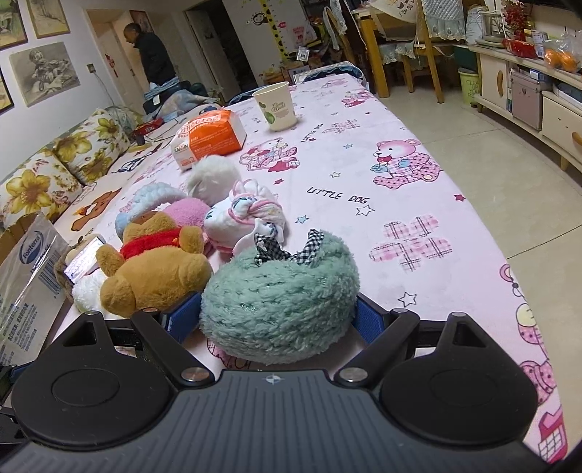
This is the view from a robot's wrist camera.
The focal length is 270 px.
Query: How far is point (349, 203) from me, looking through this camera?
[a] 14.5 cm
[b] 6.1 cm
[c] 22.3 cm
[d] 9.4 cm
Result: [c]
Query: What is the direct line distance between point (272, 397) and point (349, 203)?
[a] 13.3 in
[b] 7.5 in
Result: [b]
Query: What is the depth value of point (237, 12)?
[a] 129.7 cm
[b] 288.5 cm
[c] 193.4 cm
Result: [b]
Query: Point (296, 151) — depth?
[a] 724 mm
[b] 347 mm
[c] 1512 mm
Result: [b]
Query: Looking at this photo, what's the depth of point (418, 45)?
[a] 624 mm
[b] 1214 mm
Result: [b]
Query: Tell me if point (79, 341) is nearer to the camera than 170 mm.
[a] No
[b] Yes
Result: [b]
